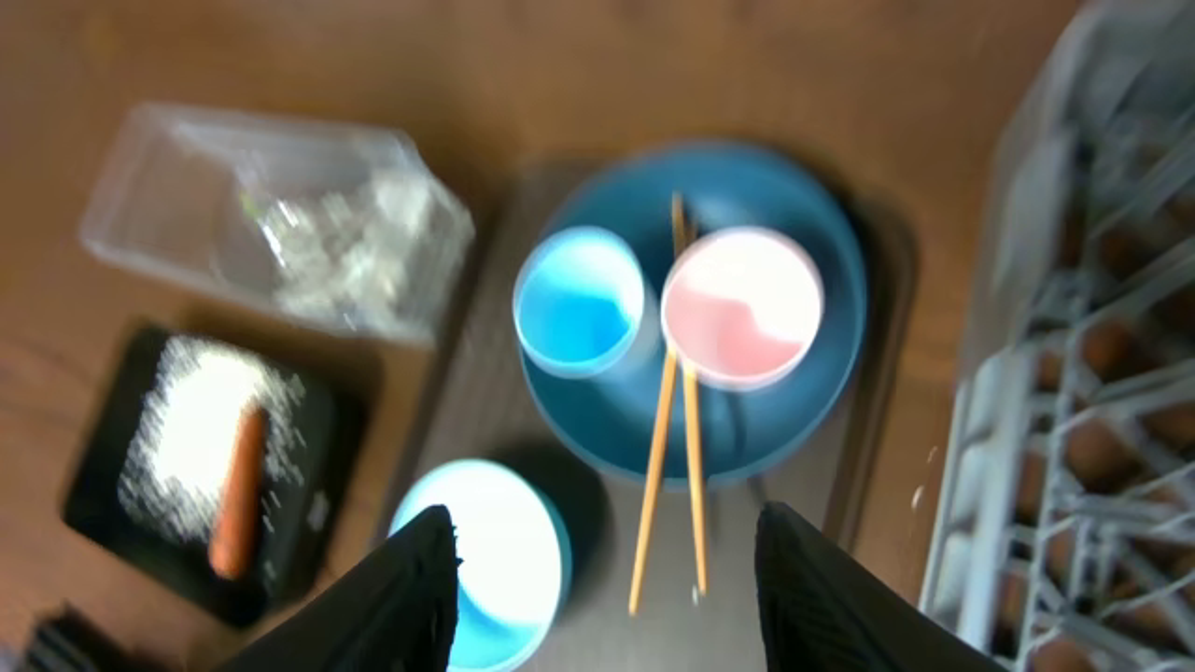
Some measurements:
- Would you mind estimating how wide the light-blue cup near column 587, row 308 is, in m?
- 0.078 m
